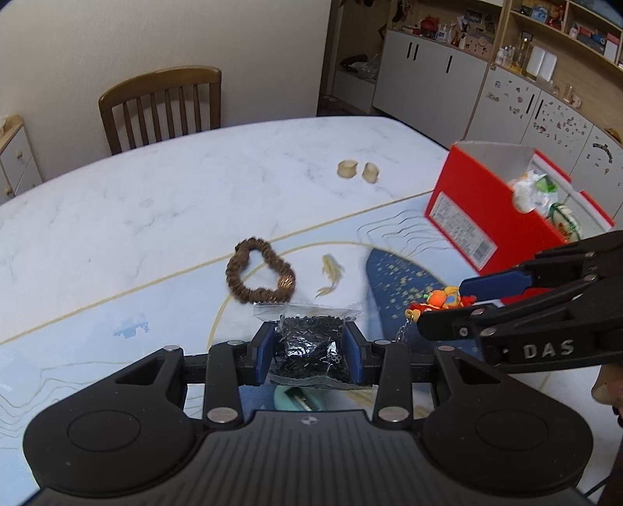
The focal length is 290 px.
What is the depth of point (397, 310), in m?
0.262
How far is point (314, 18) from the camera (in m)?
0.946
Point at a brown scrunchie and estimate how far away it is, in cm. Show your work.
Pixel: (238, 262)
Opposite edges: (225, 270), (292, 269)
Apparent span = √((292 - 225)² + (270 - 269)²) = 67 px
Actual span ≈ 6.0 cm
Distance = focal length · actual span / apparent span = 290 · 6.0 / 67 = 26.0 cm
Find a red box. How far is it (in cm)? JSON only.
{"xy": [472, 208], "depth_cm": 29.0}
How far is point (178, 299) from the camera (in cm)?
24.3
